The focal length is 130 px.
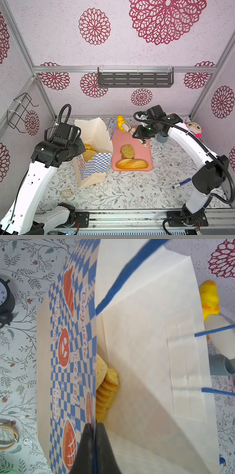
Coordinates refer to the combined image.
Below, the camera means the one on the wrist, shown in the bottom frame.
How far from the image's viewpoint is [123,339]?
0.301 m

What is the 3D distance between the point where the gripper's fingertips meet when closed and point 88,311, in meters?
0.082

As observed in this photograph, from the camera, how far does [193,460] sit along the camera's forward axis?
185mm

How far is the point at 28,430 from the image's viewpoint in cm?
29.3

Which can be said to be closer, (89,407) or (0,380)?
(89,407)

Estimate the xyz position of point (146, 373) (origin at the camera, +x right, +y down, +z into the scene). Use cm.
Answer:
(5.1, 3.0, 25.6)

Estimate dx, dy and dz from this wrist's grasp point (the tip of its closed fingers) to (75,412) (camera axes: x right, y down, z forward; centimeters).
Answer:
(-2.2, -0.2, 2.4)

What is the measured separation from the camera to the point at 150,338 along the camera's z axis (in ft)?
0.828

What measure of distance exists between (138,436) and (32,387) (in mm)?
270

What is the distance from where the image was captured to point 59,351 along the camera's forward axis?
0.157 metres

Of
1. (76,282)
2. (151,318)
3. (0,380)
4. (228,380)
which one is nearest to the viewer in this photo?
(76,282)

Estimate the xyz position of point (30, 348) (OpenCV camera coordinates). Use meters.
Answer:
(-0.230, -0.021, 0.316)

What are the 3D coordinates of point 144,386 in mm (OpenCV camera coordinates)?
(47, 53, 258)

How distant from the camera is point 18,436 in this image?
0.930 ft

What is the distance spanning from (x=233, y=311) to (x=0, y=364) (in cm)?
94.4

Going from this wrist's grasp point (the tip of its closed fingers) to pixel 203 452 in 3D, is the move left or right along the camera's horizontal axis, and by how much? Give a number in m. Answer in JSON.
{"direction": "right", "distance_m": 0.119}

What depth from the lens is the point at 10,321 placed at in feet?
0.976

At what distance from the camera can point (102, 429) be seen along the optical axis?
8.6 cm

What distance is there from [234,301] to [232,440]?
538mm

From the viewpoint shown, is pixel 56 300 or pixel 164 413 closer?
pixel 56 300

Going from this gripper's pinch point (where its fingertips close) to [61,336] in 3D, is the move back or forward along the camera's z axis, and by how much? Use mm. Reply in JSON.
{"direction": "forward", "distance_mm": 63}

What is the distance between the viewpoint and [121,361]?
308 millimetres

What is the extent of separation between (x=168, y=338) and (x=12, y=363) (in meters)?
0.353

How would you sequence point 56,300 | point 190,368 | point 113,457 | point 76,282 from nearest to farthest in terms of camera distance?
1. point 113,457
2. point 76,282
3. point 56,300
4. point 190,368

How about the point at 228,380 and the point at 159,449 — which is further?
the point at 228,380

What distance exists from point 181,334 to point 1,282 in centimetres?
40.0

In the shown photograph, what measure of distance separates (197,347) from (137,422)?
0.153 meters
